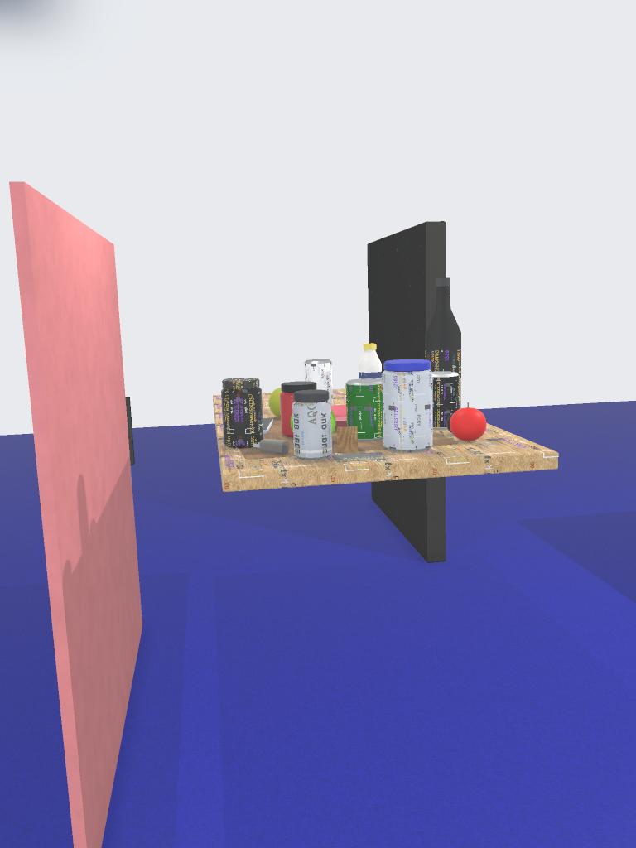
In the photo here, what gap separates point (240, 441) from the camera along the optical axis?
1297mm

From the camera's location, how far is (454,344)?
1.518 metres

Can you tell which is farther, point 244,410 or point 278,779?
point 278,779

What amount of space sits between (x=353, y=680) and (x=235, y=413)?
907 millimetres

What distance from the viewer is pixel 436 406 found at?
4.677 ft

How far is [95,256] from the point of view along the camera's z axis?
1.638 metres

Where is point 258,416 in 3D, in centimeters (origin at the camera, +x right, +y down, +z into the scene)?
(-10.8, -1.4, 130.7)

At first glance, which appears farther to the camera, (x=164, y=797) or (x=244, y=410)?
(x=164, y=797)

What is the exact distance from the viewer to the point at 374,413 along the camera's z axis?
1.328m

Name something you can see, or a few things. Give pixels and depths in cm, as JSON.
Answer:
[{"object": "jar", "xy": [312, 425], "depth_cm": 117.1}]

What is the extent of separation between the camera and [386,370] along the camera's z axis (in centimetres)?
123.1

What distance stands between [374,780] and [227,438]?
76.5 centimetres

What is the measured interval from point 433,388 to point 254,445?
15.26 inches

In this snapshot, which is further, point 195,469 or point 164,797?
point 195,469

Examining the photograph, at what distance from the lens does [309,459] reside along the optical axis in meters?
1.184

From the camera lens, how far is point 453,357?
4.991ft

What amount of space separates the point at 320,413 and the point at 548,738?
95.8cm

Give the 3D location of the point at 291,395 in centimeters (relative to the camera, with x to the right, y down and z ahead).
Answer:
(-5.2, -5.5, 137.6)
